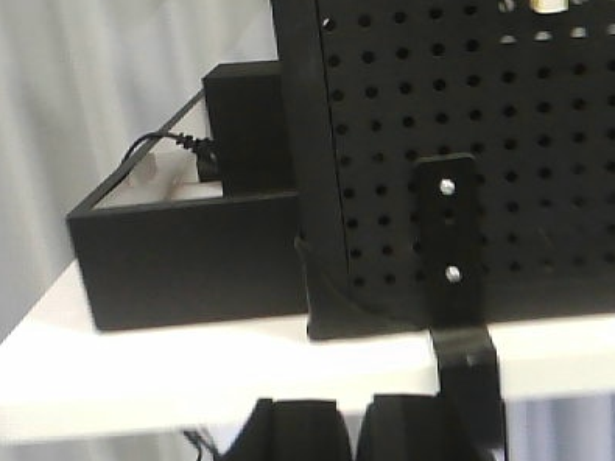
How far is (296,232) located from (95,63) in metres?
0.79

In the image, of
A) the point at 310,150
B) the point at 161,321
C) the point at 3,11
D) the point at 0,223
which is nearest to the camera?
the point at 310,150

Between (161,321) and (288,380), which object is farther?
(161,321)

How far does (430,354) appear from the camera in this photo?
378 millimetres

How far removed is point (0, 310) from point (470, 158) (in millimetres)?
1055

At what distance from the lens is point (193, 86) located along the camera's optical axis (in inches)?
45.98

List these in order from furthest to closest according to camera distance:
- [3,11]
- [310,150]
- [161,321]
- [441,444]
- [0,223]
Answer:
[0,223] → [3,11] → [161,321] → [310,150] → [441,444]

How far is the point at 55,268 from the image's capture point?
3.861 feet

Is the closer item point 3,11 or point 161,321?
point 161,321

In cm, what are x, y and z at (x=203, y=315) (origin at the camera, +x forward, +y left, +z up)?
(43.6, 5.9, -4.8)

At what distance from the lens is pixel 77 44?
1105mm

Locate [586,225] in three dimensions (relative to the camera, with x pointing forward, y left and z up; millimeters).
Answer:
(370, -137, 3)

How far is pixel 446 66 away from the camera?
35.0 cm

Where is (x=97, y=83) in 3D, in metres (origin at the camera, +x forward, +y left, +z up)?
(1.106, 0.293, 0.206)

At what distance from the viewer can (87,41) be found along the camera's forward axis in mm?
1084

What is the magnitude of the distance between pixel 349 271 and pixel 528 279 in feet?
0.30

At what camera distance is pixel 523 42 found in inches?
13.53

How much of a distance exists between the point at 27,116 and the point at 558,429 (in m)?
0.93

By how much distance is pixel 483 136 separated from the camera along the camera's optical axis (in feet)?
1.18

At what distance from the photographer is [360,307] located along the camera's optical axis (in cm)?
39.2

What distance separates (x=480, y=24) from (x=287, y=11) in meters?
0.09

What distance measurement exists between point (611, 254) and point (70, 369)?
11.25 inches

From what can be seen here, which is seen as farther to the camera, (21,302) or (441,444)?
(21,302)
